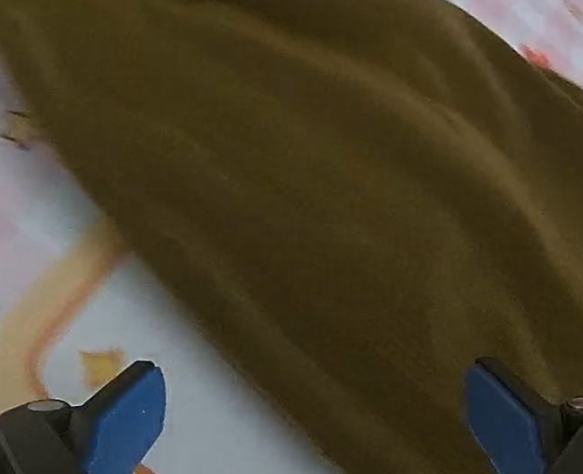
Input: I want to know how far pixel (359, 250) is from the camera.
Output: About 22.2 cm.
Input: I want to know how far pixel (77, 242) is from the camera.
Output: About 19.8 cm.
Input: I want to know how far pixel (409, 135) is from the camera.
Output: About 25.3 cm.
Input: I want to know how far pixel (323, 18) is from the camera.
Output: About 25.5 cm.
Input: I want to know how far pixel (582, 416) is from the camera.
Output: About 9.7 cm.
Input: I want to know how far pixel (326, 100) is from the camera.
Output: About 24.2 cm.
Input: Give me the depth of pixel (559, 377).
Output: About 24.1 cm.
